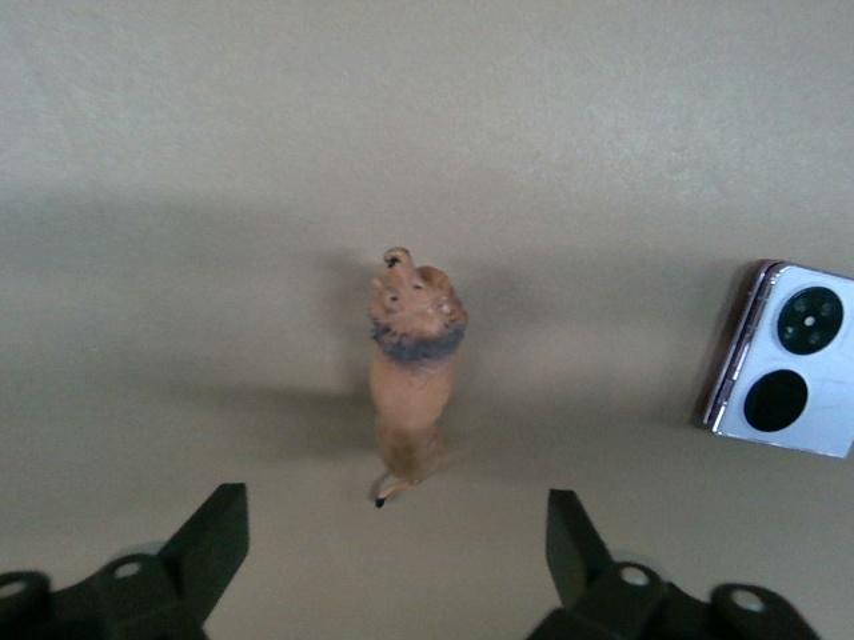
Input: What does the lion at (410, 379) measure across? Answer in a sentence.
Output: It measures about 3.0 centimeters.
